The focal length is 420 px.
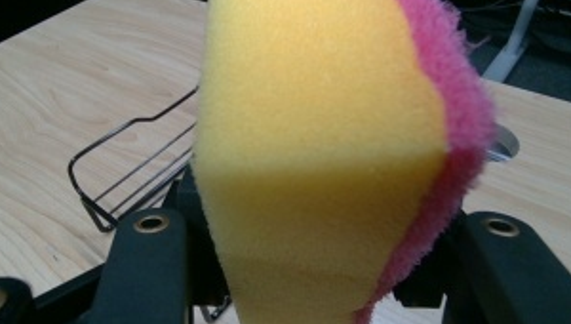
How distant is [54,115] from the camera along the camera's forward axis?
0.393 meters

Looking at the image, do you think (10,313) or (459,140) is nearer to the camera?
(459,140)

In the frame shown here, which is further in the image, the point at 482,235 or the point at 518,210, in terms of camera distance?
the point at 518,210

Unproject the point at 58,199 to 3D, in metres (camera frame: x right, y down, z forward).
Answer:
(-0.180, 0.029, 0.321)

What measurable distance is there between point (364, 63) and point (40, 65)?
518 mm

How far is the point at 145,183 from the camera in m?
0.328

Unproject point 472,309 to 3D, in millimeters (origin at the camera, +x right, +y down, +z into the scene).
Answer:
(31, 24, 71)

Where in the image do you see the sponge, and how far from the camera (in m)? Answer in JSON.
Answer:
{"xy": [322, 136], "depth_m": 0.034}

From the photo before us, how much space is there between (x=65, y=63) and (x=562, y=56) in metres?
1.712

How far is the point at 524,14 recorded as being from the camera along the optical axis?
139.4 centimetres

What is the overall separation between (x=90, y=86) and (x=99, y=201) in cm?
16.3

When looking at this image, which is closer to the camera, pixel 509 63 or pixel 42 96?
pixel 42 96

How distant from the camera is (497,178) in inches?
12.44

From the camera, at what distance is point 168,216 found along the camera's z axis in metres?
0.077

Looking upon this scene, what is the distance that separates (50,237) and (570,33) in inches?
77.35

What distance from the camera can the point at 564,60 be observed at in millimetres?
1540

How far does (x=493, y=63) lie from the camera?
149.4 centimetres

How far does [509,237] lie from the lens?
71 millimetres
